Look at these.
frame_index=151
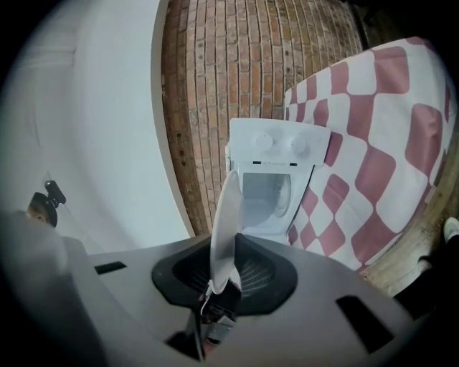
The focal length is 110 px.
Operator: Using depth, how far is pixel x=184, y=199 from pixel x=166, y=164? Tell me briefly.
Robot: approx 0.378 m
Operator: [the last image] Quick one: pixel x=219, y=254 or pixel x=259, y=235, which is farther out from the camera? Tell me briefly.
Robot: Pixel x=259, y=235, by depth.
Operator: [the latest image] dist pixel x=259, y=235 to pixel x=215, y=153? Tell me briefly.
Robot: About 0.512 m apart.
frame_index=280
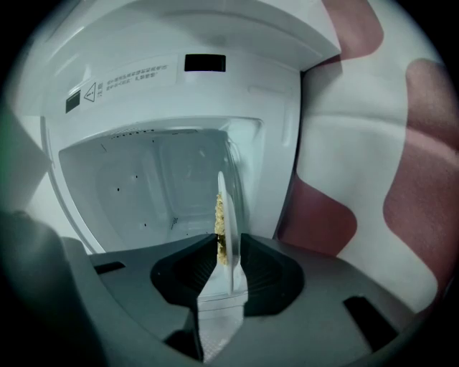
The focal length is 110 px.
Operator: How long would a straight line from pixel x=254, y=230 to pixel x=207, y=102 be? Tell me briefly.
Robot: I get 0.115 m.
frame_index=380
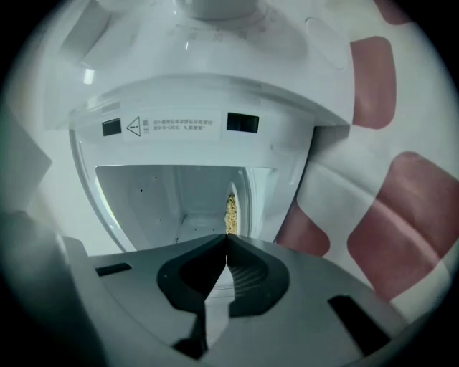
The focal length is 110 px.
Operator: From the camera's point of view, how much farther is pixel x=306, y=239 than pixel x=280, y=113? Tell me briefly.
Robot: Close to 0.024 m.
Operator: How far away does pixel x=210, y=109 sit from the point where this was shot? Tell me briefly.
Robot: The depth is 0.062 m.
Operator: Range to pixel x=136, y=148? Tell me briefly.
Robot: The depth is 0.067 m.
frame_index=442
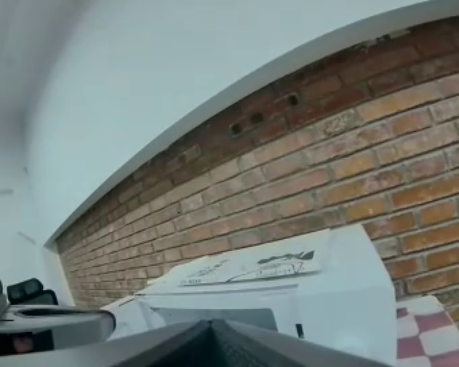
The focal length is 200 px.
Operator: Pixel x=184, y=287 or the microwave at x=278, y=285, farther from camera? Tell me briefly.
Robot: Pixel x=184, y=287, by depth.
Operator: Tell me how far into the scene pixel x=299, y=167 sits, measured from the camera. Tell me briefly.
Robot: Pixel x=299, y=167 sits about 0.571 m away.
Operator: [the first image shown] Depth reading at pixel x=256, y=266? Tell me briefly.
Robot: Estimated at 0.068 m.
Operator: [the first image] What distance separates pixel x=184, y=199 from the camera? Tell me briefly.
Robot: It's 0.883 m away.
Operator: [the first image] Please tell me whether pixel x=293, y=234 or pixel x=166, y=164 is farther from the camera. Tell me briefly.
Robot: I think pixel x=166, y=164.
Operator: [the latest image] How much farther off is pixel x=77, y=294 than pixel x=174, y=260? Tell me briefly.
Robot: I'd say 0.699 m.
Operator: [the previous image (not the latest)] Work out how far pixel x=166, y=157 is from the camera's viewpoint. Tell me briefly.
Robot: Estimated at 0.074 m.
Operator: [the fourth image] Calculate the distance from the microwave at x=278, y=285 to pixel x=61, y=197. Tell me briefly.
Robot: Somewhere around 1.524 m.
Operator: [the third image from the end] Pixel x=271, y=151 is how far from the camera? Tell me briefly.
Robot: About 0.071 m.
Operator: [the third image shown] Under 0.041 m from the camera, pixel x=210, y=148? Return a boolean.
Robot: false
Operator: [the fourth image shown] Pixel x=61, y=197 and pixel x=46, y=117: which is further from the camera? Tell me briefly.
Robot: That would be pixel x=46, y=117.
